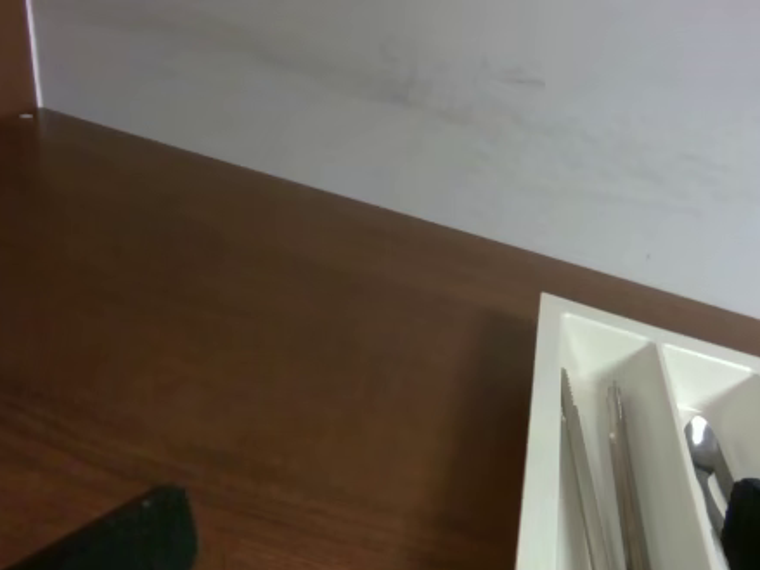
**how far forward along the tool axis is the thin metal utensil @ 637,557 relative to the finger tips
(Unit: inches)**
Approximately 5.9 in.

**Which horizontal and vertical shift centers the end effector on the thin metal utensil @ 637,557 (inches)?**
Right 3.8 in, then down 7.3 in.

